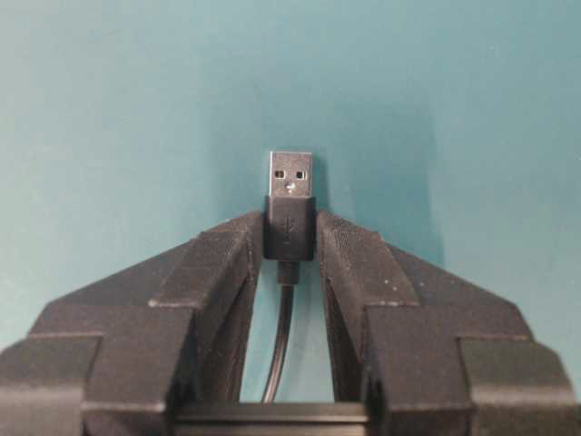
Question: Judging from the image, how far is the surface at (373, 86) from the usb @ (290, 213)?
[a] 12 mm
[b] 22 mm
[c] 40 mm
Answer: c

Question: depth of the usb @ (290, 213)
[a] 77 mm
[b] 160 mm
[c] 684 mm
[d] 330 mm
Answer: b

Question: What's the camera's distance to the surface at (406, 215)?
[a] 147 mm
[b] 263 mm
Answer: a

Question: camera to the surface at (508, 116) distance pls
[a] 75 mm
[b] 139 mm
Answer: b

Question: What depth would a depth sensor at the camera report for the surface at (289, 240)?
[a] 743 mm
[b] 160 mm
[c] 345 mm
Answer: b

